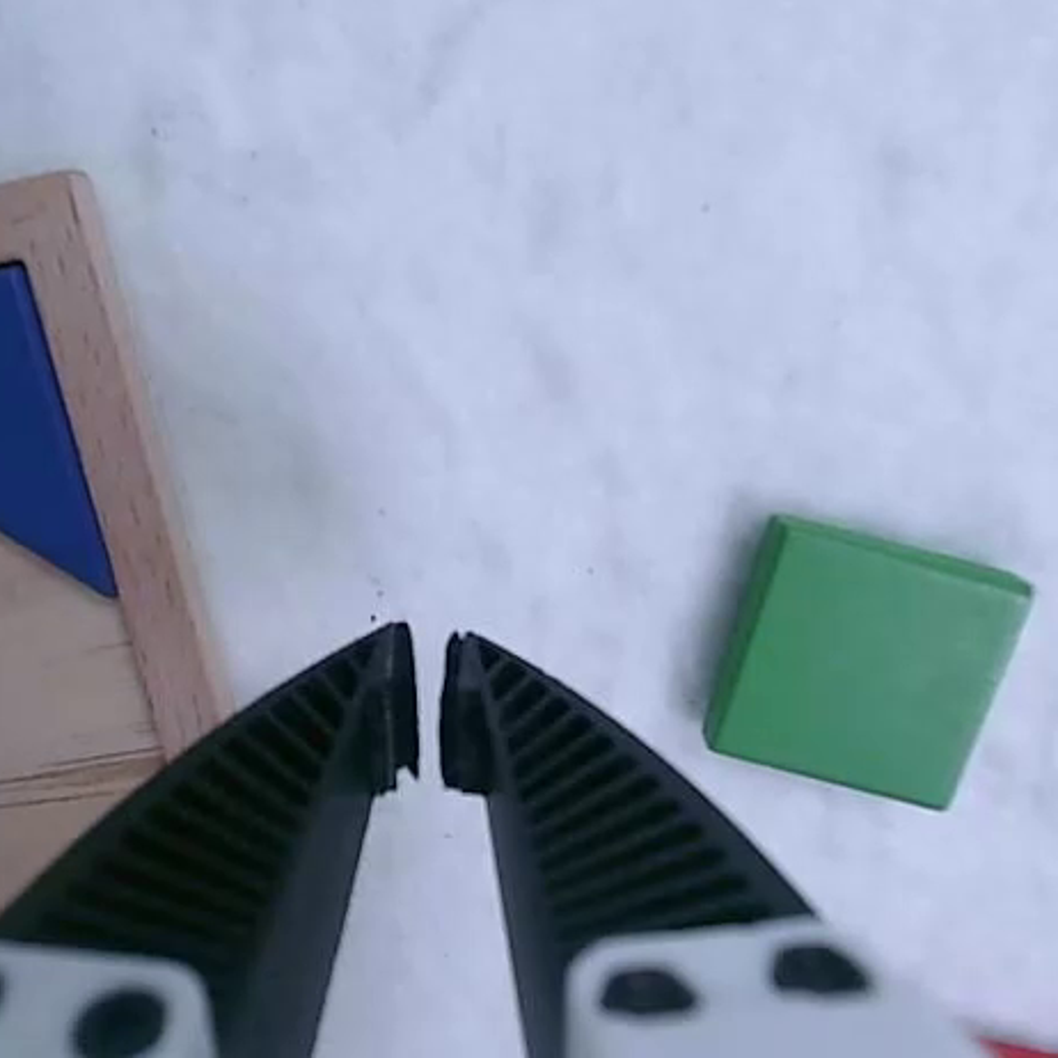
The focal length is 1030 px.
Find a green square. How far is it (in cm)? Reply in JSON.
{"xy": [871, 662], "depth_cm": 14.5}
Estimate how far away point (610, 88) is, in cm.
13.7
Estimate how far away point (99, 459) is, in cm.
14.4
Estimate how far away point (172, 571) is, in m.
0.147
